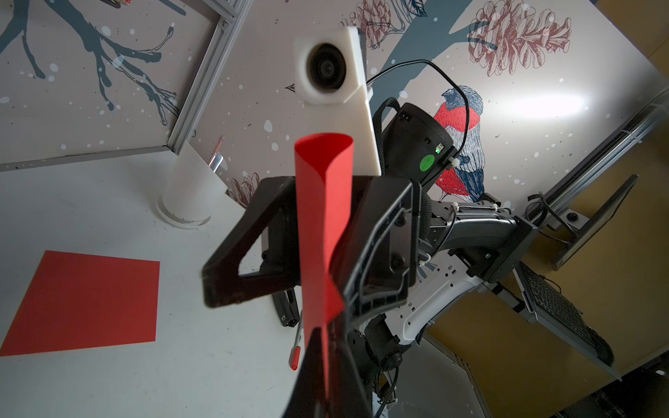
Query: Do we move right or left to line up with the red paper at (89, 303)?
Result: left
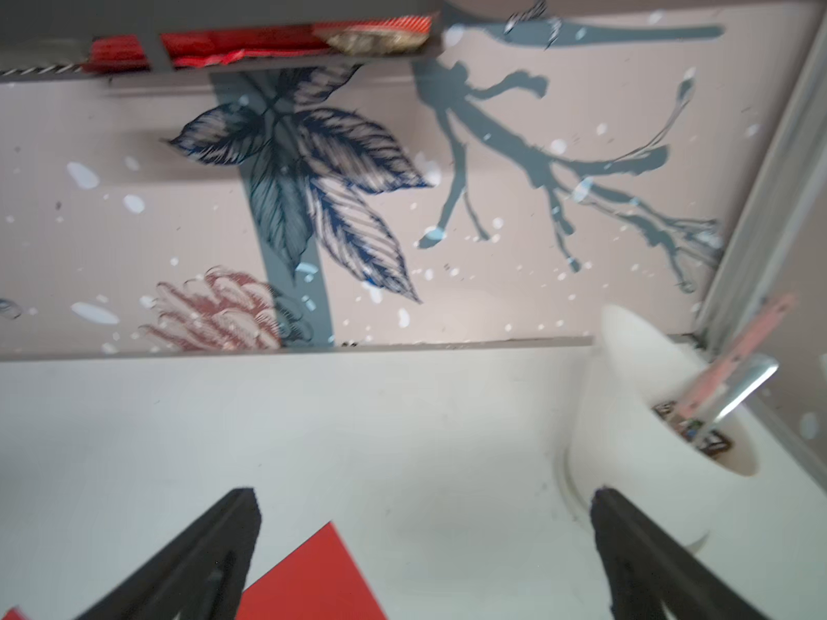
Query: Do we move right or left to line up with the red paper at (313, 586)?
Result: left
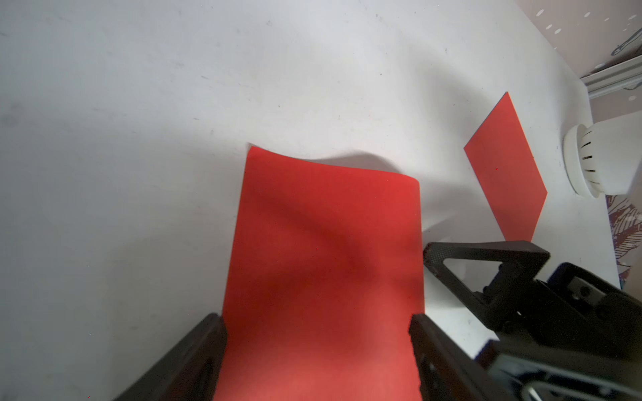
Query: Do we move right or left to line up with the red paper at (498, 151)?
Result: right
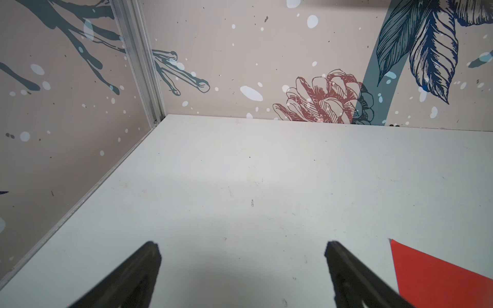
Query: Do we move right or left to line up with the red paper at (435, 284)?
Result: right
